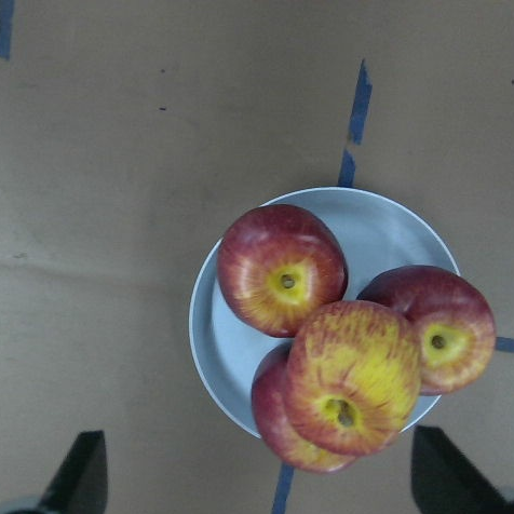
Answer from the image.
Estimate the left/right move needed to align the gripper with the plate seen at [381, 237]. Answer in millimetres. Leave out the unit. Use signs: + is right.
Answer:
+97
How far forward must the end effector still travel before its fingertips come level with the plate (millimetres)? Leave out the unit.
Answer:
184
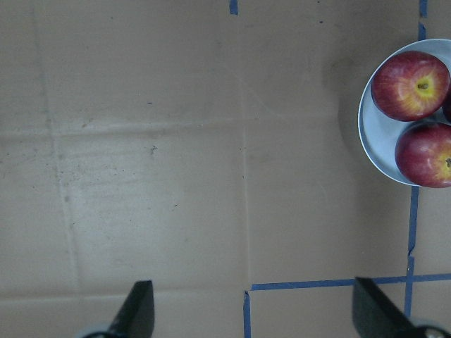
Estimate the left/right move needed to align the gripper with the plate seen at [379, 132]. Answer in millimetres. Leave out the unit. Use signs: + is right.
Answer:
+188
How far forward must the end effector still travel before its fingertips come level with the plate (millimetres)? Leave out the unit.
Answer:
278
